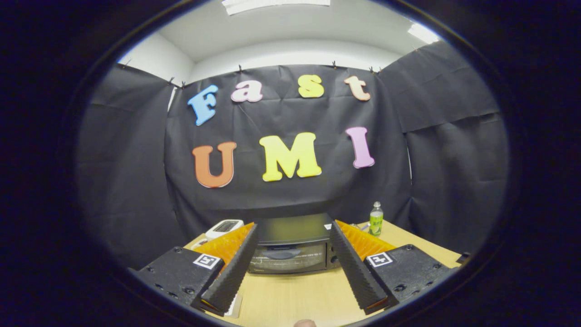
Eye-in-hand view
Input: Now determine: the small square black-and-white tag near (208, 261) or the surface at (284, 154), which is farther from the camera? Tell me briefly.
Output: Farther: the surface at (284, 154)
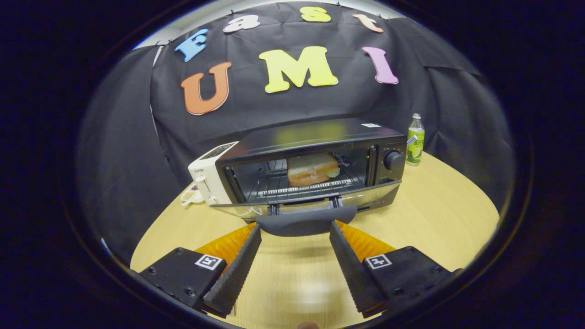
Input: Now determine: the surface at (181, 211) or the surface at (329, 271), which is farther from the camera? Tell me briefly.
Output: Farther: the surface at (181, 211)
